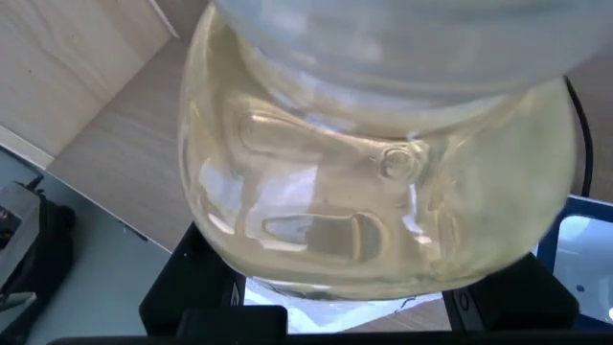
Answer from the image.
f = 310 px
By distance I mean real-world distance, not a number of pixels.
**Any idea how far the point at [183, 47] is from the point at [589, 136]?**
The distance of the point at [183, 47] from the point at [589, 136] is about 592 mm.

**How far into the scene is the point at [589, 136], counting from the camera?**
The distance between the lens and the point at [589, 136] is 295 mm.

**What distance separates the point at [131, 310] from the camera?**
The range from the camera to the point at [131, 310] is 1115 mm.

